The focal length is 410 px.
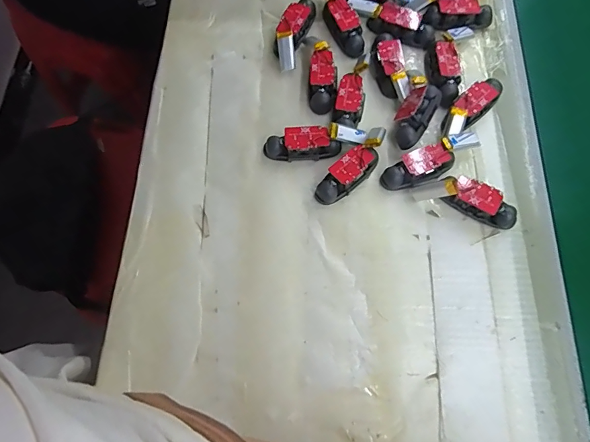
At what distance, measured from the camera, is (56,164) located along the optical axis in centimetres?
66.3

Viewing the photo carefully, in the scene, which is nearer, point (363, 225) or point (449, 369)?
point (449, 369)

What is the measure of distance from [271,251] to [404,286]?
10.5cm

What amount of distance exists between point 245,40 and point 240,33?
0.010m

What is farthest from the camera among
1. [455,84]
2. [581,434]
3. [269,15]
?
[269,15]

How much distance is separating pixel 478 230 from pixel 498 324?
0.239 feet

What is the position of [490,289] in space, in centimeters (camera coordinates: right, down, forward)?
(14.7, 5.1, 30.8)

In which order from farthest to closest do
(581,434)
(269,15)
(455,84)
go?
(269,15)
(455,84)
(581,434)

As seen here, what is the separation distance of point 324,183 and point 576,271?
0.660 meters

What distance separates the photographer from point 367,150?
0.333 m

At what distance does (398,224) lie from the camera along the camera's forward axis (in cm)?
32.9

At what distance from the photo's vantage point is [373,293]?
0.308m

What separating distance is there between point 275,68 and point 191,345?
0.822ft

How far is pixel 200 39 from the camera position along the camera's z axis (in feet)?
1.264

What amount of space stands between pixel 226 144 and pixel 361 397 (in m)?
0.227

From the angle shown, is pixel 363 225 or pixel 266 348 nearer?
pixel 266 348

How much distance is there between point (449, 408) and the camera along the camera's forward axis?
28.4cm

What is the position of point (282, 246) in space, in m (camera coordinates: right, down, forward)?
(-0.010, 0.020, 0.323)

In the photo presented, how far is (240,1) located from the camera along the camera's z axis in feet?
1.325

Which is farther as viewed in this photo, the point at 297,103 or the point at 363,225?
the point at 297,103

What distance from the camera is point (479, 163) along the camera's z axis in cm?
34.8

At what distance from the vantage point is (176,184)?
343 millimetres

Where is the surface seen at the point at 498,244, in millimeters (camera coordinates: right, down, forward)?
(159, 18, 320)
